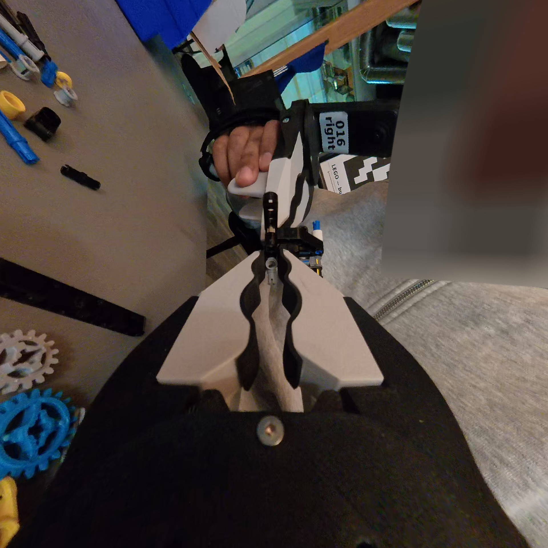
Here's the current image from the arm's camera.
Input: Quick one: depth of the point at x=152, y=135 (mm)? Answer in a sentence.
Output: From the viewpoint of this photo, the point at x=152, y=135 is 218mm away.
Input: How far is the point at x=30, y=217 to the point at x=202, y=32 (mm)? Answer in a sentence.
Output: The straight-line distance between the point at x=30, y=217 and the point at x=202, y=32 is 397mm.
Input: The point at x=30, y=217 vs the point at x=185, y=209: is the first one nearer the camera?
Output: Yes.
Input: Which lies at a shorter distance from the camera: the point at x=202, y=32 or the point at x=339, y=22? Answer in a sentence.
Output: Between the point at x=339, y=22 and the point at x=202, y=32, the nearer to the camera turns out to be the point at x=202, y=32.
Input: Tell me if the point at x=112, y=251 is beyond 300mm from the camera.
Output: No.
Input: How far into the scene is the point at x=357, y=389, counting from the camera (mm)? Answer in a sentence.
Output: The distance from the camera to the point at x=357, y=389 is 62mm.
